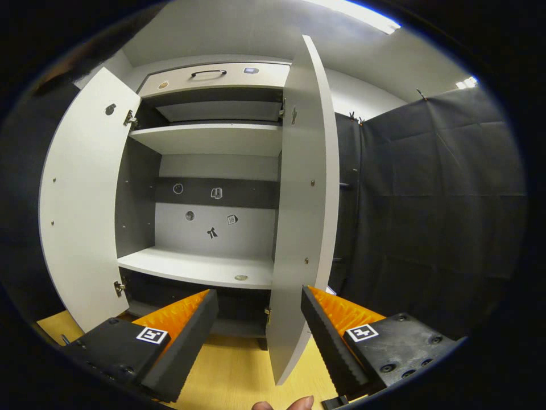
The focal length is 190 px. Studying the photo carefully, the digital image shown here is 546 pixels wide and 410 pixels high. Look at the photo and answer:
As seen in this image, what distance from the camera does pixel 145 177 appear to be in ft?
1.813

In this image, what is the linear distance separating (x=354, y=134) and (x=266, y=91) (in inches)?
35.38

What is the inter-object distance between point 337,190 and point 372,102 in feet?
6.102

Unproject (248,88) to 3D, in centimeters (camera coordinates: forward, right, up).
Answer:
(43.1, -6.1, 39.0)

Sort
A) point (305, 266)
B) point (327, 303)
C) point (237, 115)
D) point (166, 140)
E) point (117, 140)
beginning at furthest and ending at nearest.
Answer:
point (237, 115) → point (166, 140) → point (117, 140) → point (305, 266) → point (327, 303)

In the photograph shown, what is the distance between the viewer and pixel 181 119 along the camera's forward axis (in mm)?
636

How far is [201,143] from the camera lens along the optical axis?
0.548 metres

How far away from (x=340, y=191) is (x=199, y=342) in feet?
3.633

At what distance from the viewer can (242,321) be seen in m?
0.500

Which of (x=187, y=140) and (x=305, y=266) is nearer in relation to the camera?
(x=305, y=266)

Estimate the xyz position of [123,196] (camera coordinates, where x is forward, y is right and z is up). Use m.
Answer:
(0.421, -0.459, 0.035)

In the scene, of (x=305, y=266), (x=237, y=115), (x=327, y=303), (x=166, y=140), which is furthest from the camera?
(x=237, y=115)

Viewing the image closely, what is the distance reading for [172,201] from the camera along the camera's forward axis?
0.674m

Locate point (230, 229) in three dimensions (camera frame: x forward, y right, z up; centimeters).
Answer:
(69.9, -16.9, -11.1)

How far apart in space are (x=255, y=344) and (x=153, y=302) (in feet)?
1.303

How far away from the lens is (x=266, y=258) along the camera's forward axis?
0.691 metres

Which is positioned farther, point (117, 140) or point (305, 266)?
point (117, 140)

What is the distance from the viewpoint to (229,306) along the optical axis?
1.911ft

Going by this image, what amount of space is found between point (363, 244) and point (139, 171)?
120.6cm

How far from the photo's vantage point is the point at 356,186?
1074 millimetres

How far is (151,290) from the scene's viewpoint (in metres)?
0.536

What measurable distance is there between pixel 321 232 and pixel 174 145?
61.0 centimetres

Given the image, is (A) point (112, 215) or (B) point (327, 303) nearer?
(B) point (327, 303)
